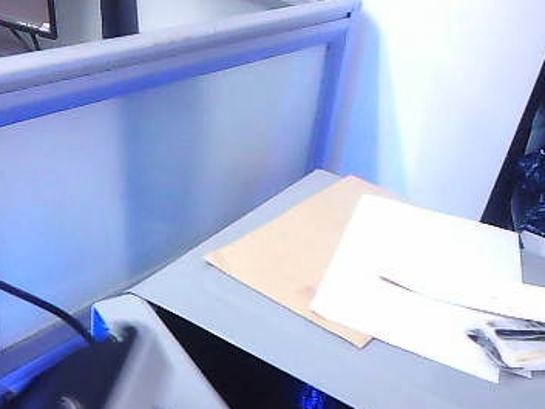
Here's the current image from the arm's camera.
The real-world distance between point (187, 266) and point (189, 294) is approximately 35 millimetres.
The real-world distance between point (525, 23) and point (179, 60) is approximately 438 millimetres.
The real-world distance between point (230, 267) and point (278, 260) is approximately 41 millimetres.
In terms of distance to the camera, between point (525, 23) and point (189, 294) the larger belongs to point (525, 23).
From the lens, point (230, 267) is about 535 millimetres away.
